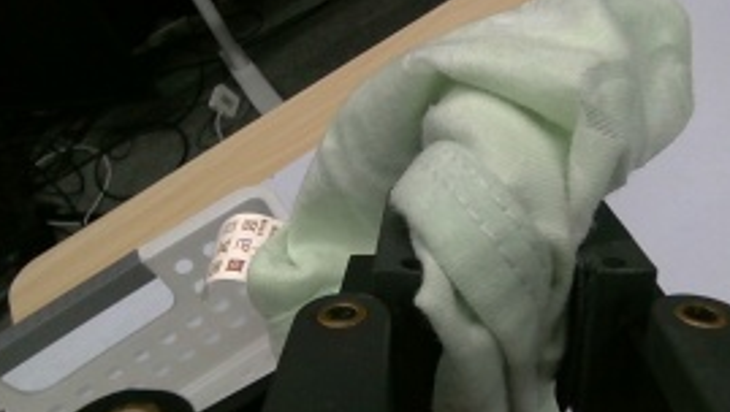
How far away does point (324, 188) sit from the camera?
4.98 inches

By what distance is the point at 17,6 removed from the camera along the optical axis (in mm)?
1487

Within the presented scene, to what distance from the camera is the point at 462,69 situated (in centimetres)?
9.1

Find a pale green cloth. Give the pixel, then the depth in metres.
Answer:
[522, 163], 0.083 metres

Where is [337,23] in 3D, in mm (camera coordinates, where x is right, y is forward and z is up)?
(-76, 1799, 547)

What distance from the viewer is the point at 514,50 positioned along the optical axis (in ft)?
0.288

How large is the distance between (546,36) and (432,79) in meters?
0.019

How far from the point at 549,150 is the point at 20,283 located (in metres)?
0.473

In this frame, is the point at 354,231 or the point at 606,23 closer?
the point at 606,23

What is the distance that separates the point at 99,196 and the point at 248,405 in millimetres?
1721

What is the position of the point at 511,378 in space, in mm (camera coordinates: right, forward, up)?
(22, 84, -25)

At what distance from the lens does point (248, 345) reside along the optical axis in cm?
32.6

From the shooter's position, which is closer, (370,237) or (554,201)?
(554,201)

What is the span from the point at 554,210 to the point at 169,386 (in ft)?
0.931

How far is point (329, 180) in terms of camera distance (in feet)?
0.405

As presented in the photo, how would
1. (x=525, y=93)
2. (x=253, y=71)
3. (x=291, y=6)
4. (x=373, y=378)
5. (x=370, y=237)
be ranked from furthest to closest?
(x=291, y=6), (x=253, y=71), (x=370, y=237), (x=525, y=93), (x=373, y=378)

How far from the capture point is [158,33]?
2.121 m

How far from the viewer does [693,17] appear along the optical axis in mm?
371
